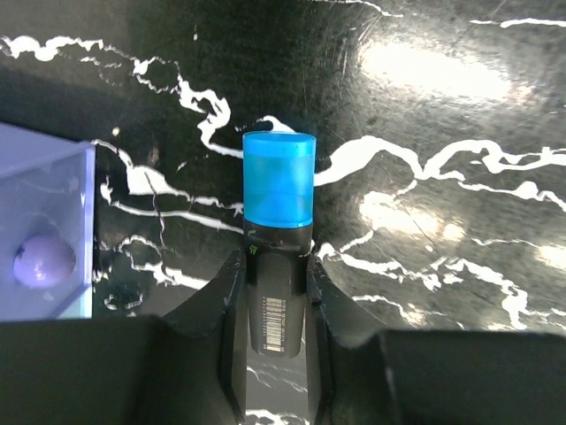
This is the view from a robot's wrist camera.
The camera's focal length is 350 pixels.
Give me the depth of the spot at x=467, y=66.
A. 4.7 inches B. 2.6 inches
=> A
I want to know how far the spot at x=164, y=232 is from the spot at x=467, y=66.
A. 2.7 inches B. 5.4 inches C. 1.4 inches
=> B
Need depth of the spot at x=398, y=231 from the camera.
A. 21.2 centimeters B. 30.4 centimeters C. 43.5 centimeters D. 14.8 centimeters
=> D
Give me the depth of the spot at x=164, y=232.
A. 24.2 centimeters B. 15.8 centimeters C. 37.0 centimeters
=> B
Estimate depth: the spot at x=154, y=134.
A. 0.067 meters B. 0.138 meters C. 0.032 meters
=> B
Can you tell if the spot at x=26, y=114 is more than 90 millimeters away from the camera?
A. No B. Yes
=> B
